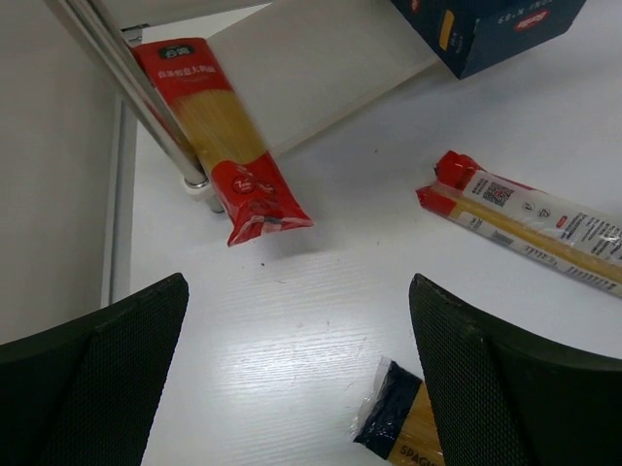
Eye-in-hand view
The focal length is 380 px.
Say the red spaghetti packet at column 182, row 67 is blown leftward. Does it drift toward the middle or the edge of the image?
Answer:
the edge
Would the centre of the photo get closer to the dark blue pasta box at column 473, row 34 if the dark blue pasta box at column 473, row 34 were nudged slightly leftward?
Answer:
yes
